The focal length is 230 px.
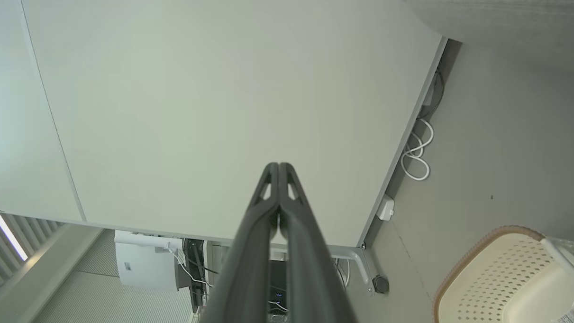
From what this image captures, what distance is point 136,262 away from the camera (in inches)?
42.39

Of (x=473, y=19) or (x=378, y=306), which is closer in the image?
(x=473, y=19)

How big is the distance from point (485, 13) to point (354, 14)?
439mm

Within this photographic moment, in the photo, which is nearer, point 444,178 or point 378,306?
point 444,178

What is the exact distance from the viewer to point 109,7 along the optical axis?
1.801 feet

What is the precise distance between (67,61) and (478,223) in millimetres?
1159

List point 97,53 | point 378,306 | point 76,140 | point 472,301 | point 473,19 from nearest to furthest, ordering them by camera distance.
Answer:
1. point 473,19
2. point 472,301
3. point 97,53
4. point 76,140
5. point 378,306

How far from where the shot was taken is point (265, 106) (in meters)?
0.701

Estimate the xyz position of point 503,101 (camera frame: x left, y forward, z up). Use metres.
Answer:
(-0.492, 0.513, 0.135)

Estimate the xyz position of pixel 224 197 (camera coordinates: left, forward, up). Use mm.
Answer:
(236, 872, -136)

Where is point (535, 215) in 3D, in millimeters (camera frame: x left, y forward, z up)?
(-472, 425, -102)

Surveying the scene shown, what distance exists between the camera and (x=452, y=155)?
64.8 centimetres

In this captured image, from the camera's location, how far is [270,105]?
70.0 centimetres

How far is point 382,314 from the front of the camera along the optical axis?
0.909 m

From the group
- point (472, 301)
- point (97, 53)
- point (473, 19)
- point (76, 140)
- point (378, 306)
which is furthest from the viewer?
point (378, 306)

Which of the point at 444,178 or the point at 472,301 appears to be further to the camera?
the point at 444,178

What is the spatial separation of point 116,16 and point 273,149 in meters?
0.560

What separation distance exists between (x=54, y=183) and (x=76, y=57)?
0.508 m

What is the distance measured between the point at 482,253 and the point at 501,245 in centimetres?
3.3

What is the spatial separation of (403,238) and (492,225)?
352 mm

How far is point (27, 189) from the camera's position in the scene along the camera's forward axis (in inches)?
32.12

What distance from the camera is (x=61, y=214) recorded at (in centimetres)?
87.9

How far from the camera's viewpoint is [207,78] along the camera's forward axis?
2.144 feet
